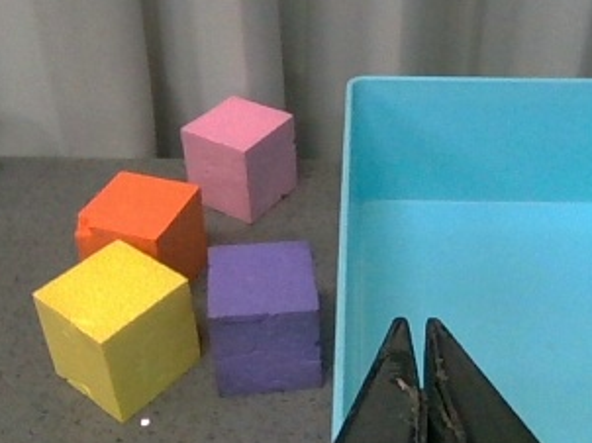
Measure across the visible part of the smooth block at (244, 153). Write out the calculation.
Actual size ≈ 8.3 cm
Endpoints: (214, 108), (276, 201)
Size in the image = √((276 - 214)² + (201 - 108)²) = 112 px
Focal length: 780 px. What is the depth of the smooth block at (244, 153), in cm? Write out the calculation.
Distance from the camera = focal length · actual size / size in the image = 780 · 8.3 / 112 = 57.8 cm
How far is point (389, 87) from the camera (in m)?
0.543
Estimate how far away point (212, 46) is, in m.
0.605
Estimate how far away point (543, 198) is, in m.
0.586
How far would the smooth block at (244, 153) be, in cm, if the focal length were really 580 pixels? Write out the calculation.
Distance from the camera = focal length · actual size / size in the image = 580 · 8.3 / 112 = 43.0 cm
